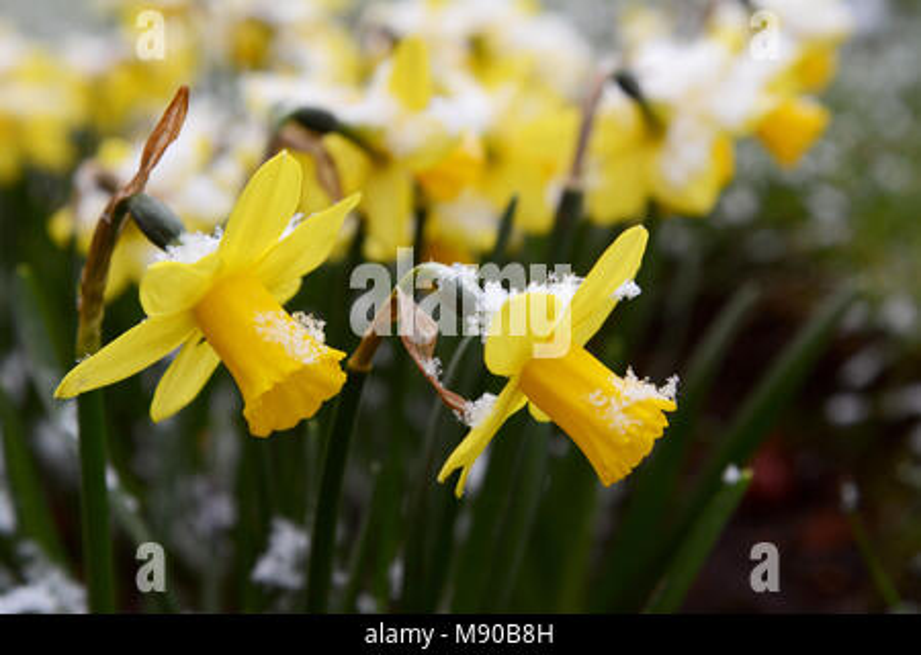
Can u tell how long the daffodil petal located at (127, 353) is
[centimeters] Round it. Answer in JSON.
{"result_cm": 3}
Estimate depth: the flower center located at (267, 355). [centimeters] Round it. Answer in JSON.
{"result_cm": 27}
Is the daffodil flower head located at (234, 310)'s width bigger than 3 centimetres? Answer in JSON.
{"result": true}
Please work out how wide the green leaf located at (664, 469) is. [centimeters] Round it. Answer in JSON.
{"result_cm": 1}
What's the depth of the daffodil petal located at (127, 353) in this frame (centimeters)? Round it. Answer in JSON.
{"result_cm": 28}
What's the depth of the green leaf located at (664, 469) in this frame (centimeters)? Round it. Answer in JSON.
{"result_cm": 44}
